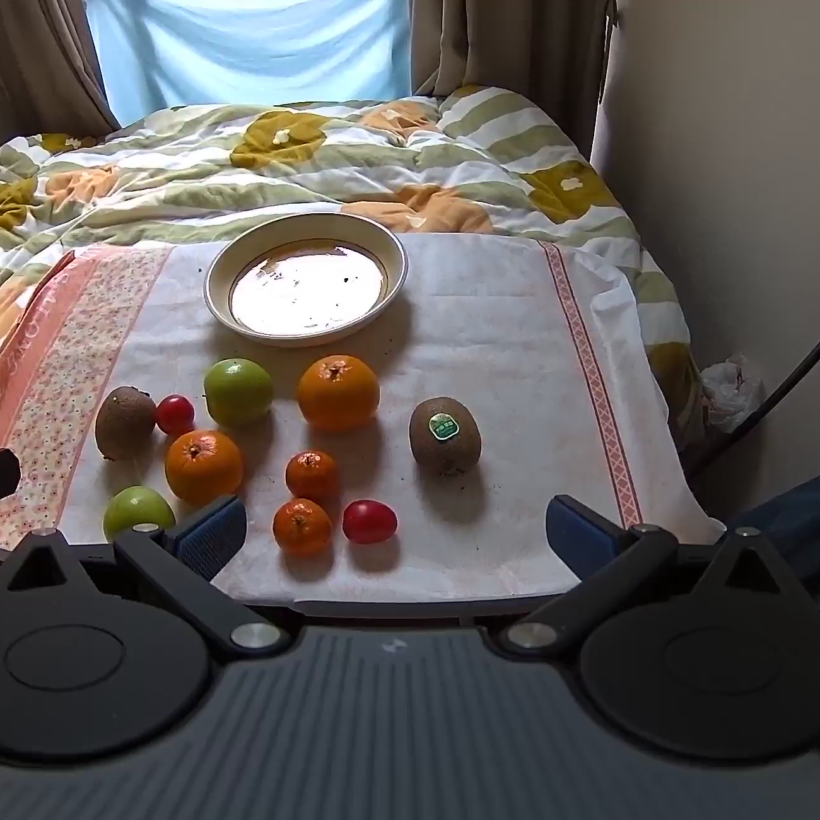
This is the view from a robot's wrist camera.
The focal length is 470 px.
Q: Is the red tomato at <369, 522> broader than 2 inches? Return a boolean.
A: False
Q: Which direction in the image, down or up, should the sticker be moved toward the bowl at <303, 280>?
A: Up
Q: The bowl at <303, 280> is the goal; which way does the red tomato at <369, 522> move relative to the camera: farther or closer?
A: Farther
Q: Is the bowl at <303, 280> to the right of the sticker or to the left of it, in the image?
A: Left
